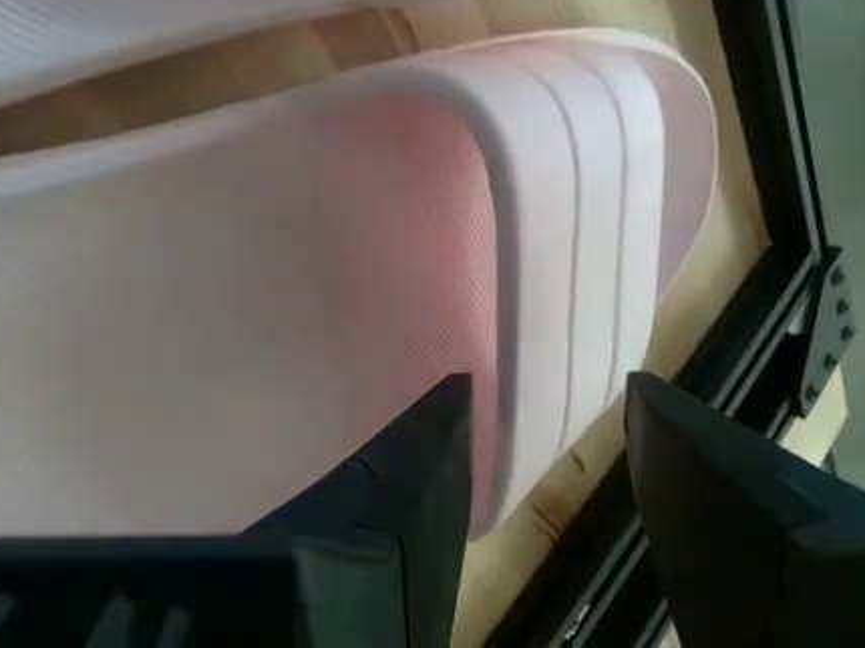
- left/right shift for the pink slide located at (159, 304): 8.2 cm to the left.
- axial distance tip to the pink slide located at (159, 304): 3.1 cm.
